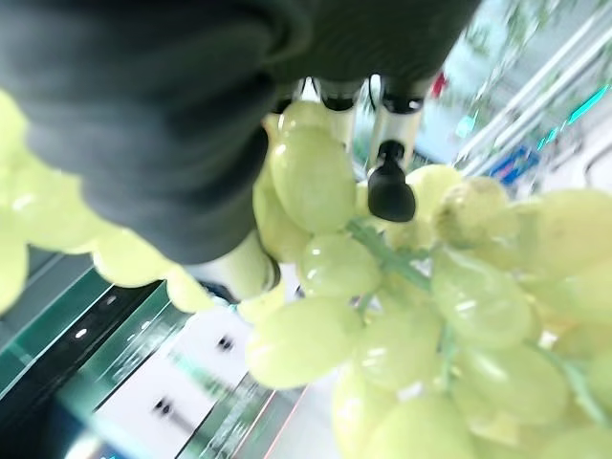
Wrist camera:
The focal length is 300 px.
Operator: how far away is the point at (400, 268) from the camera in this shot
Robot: 0.100 m.
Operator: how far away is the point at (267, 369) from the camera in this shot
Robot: 0.103 m.
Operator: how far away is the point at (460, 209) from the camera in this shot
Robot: 0.101 m.
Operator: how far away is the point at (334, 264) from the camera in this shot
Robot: 0.095 m.
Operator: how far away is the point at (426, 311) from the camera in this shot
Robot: 0.094 m.
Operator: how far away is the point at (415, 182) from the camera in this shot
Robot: 0.124 m.
